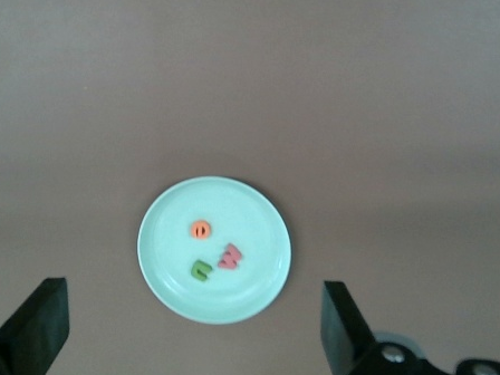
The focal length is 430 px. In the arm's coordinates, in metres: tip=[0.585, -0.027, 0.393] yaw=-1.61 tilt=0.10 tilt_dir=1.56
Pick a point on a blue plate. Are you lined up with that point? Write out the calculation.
Blue plate: at (242, 220)
Spot straight below the gripper: (247, 143)
Error right in the picture ≈ -0.007 m
Error up in the picture ≈ -0.101 m
Picture right, in the arm's axes = (cos(yaw), sin(yaw)) = (cos(-1.61), sin(-1.61)) = (-0.039, -0.999)
Picture up, in the arm's axes = (-sin(yaw), cos(yaw)) = (0.999, -0.039)
Move = error right × picture right + error up × picture up = -0.007 × (-0.039, -0.999) + (-0.101) × (0.999, -0.039) = (-0.101, 0.011) m
Target = tip + move = (0.585, -0.027) + (-0.101, 0.011) = (0.484, -0.016) m
Length of the move = √((-0.101)² + 0.011²) = 0.102 m
Lined up (within 0.02 m)? 0.102 ≥ 0.02, so no
